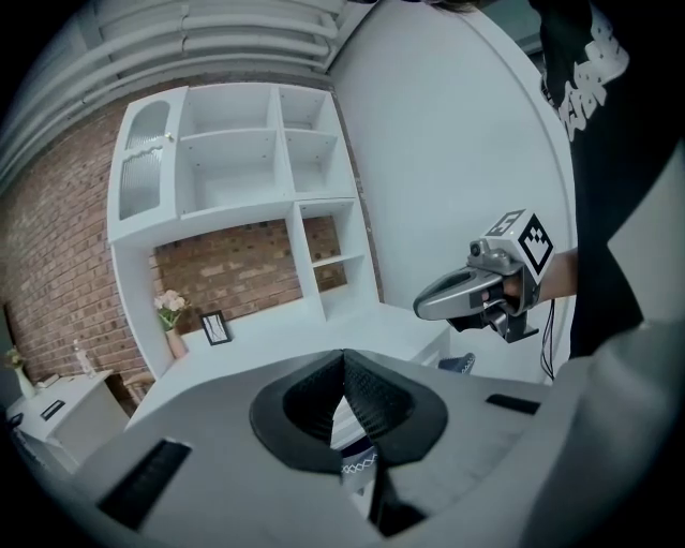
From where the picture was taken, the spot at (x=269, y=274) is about 80.8 cm away.
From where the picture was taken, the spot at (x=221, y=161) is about 55.4 cm away.
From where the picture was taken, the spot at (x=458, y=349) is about 73.5 cm away.
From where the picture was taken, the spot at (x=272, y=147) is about 59.4 cm away.
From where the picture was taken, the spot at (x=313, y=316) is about 70.8 cm away.
